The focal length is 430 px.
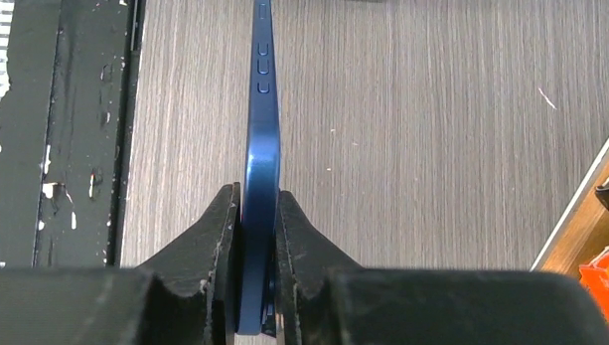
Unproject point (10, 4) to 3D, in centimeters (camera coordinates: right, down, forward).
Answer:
(-26.0, -14.8, 34.8)

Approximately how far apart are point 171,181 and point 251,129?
27.9cm

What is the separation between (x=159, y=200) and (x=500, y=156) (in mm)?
306

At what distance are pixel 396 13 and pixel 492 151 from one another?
0.15 metres

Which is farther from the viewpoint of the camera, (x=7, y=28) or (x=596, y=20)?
(x=596, y=20)

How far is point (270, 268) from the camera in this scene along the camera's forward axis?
11.0 centimetres

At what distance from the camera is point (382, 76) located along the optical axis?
39.3cm

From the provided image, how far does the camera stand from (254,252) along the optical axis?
105mm

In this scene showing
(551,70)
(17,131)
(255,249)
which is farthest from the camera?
(551,70)

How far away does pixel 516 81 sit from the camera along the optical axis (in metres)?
0.41

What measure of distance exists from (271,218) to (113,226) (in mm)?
299

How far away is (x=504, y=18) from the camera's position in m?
0.41

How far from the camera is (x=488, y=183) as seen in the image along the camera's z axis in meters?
0.40

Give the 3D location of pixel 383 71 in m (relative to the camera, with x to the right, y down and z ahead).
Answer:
(0.071, -0.092, 0.394)

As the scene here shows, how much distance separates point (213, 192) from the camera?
0.37 metres

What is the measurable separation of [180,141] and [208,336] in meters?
0.32

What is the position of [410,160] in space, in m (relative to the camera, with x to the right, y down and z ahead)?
(0.093, -0.011, 0.392)

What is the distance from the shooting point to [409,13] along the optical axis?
0.40 metres

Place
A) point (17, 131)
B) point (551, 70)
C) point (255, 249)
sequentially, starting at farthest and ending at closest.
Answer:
1. point (551, 70)
2. point (17, 131)
3. point (255, 249)

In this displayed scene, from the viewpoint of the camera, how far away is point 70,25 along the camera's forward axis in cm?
35.5

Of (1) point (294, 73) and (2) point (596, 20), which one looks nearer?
(1) point (294, 73)

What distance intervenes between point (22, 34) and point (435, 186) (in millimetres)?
388

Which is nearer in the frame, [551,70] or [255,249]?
[255,249]
